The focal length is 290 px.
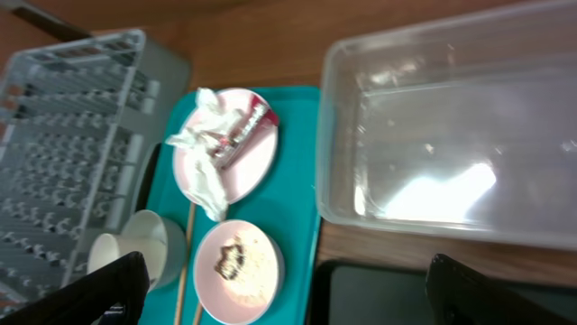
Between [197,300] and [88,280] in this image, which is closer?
[88,280]

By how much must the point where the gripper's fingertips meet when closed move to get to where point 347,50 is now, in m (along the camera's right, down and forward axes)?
(0.063, -0.148, 0.202)

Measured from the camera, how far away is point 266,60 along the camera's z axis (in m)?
0.481

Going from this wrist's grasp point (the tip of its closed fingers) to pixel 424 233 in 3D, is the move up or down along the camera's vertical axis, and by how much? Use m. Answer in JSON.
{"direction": "down", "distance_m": 0.042}

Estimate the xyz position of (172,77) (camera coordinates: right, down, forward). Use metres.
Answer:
(-0.202, -0.150, 0.521)

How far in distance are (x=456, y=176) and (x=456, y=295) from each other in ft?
0.880

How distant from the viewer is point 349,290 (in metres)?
0.334

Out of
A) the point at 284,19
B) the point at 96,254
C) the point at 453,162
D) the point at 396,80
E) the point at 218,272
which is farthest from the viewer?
the point at 284,19

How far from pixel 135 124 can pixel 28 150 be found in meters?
0.440

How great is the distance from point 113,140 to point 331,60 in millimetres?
348

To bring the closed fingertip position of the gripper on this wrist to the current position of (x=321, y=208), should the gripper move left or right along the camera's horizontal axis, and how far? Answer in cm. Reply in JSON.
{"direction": "right", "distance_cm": 3.2}

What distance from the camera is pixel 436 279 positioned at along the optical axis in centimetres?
8.9

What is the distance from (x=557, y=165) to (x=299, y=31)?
371 mm

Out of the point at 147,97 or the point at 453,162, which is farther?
the point at 147,97

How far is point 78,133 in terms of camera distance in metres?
0.619

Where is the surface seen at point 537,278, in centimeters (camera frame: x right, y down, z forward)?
(23.1, 10.8, 26.6)

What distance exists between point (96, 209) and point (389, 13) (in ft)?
1.670

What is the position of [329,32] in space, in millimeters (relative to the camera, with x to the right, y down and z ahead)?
(66, -194, 441)

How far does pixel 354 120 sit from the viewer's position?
0.376 meters

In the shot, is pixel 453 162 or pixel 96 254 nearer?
pixel 453 162

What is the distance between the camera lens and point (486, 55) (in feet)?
0.979

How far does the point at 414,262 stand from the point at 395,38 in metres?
0.232

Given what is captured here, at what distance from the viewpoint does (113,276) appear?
3.04 inches

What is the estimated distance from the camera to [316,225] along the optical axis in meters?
0.362

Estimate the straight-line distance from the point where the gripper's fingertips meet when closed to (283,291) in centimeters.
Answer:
30.2

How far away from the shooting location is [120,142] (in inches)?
17.95

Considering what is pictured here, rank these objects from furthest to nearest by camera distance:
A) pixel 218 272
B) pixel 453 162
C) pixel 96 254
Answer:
pixel 96 254 → pixel 218 272 → pixel 453 162
